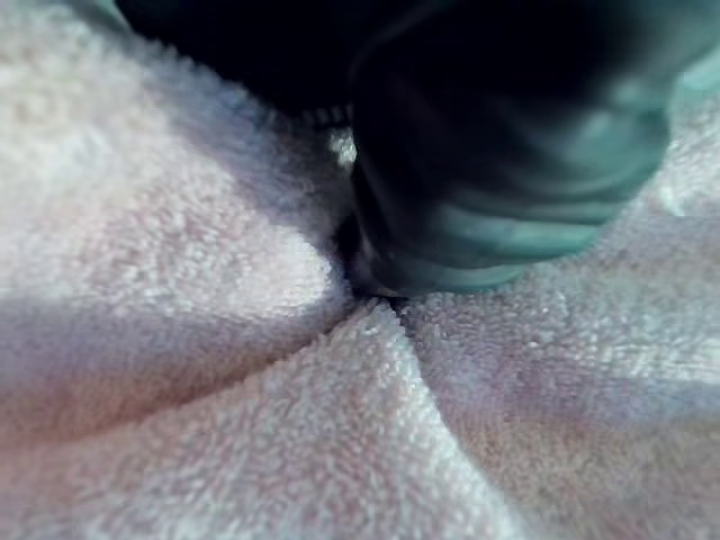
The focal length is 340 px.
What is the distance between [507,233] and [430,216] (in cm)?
1.5

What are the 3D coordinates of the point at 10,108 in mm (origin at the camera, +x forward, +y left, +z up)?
(75, 81, 39)

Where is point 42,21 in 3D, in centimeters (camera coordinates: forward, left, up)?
(7.7, 7.7, 6.0)

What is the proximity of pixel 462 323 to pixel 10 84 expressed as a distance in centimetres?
11.6

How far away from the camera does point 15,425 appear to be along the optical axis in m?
0.08

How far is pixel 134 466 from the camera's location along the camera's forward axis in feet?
0.24

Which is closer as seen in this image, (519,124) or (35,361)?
(519,124)

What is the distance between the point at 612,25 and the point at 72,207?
0.11m

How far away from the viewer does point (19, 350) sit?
7.6cm

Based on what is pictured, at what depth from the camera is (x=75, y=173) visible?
8.2 centimetres

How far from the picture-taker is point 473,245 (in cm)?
6.9

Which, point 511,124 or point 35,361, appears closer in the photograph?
point 511,124

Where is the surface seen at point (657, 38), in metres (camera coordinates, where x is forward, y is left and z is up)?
(0.038, -0.032, 0.027)

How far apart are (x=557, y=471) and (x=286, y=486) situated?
5.9 centimetres

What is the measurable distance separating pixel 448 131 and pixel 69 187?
0.09 metres

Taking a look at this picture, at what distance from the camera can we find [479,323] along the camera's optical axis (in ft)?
0.27

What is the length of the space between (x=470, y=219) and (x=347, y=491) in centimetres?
5.9

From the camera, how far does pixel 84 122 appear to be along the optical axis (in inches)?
3.25

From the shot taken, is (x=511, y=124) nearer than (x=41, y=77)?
Yes

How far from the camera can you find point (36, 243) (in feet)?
0.26

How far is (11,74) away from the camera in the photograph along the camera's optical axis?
2.93 inches
